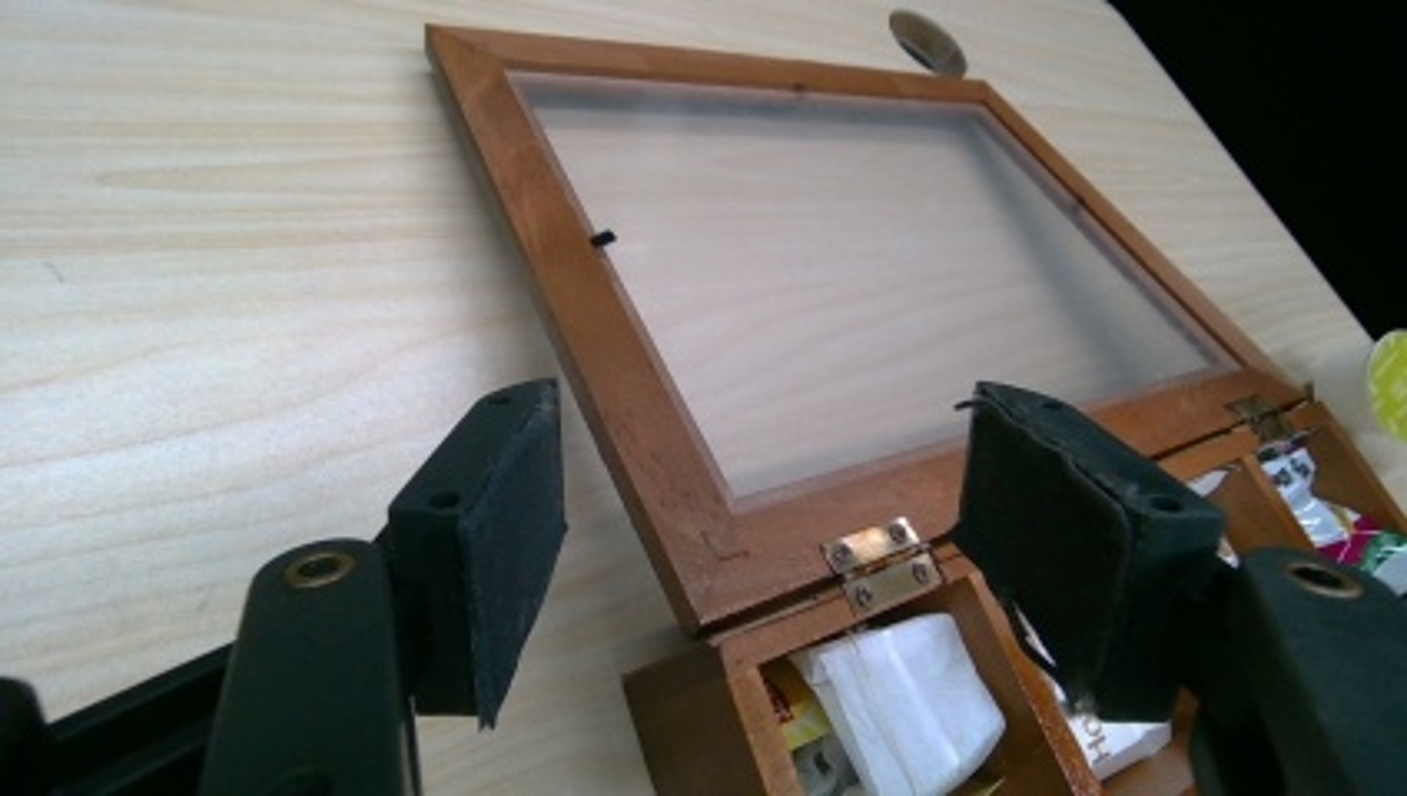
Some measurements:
Question: Compared to 3 cm, is the brass hinge at pixel (881, 562) wider?
A) No B) Yes
Answer: A) No

